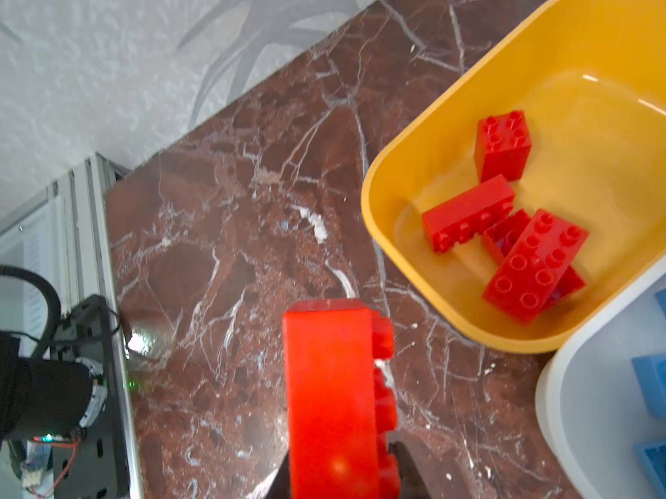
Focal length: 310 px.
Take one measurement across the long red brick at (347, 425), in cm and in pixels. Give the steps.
Actual size ≈ 2.6 cm
Endpoints: (288, 428), (397, 423)
Size in pixels = √((397 − 288)² + (428 − 423)²) = 109 px
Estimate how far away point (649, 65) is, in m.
0.228
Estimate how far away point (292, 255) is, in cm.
29.9
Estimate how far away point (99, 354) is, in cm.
31.4
